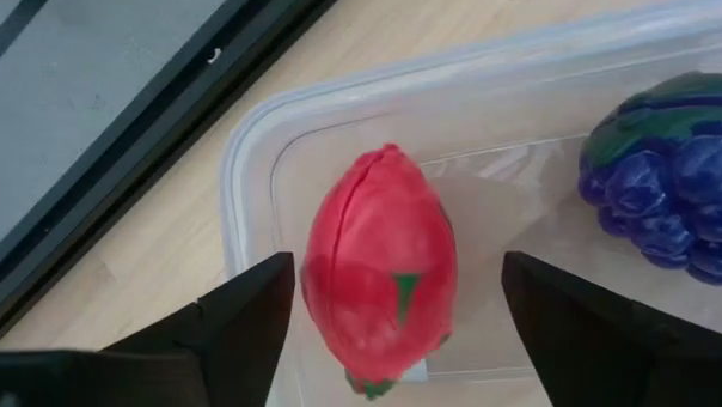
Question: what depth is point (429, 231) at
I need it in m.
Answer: 0.102 metres

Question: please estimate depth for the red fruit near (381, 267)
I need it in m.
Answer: 0.098 metres

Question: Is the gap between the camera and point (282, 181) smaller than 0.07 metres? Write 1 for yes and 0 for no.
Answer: 0

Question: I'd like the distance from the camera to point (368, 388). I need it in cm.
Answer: 11.2 centimetres

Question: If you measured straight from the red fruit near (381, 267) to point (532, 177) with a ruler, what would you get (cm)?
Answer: 7.4 centimetres

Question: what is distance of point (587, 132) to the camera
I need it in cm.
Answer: 13.4 centimetres

